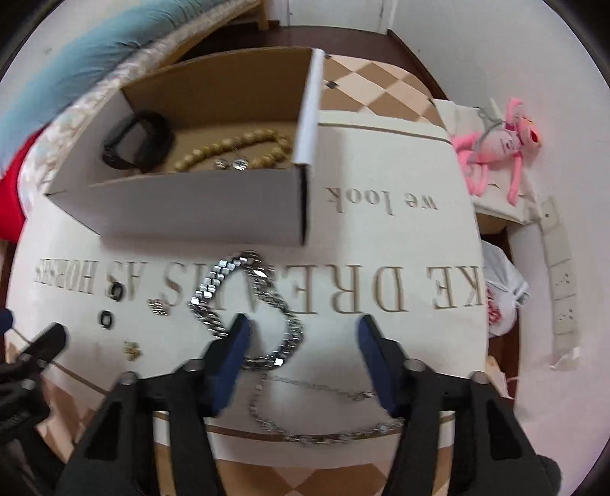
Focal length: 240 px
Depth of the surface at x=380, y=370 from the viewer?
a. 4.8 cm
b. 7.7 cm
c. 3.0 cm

b

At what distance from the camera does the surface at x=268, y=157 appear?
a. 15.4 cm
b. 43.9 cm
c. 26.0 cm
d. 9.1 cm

a

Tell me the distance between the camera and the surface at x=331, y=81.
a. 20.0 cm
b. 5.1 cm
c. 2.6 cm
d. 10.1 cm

a

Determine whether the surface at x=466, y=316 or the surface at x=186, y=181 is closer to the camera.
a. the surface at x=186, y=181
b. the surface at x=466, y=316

a

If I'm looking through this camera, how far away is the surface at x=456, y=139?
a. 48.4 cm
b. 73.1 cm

a

